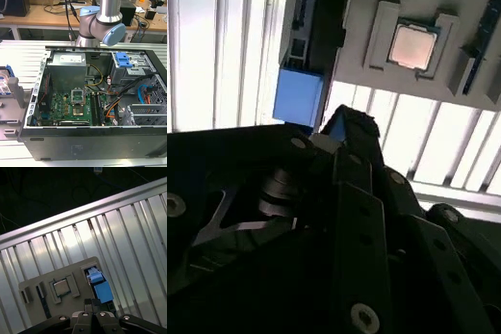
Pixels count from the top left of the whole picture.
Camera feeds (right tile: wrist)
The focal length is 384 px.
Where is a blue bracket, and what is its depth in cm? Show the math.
Location: (300, 95)
Opposite edges: (276, 93), (320, 101)
Size in pixels = √((320 − 276)² + (101 − 93)²) = 45 px
True size ≈ 2.1 cm
Depth = focal length × true size ÷ size in pixels = 384 × 2.1 ÷ 45 = 17.9 cm
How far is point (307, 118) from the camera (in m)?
0.185
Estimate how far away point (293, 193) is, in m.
0.111
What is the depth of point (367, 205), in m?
0.096
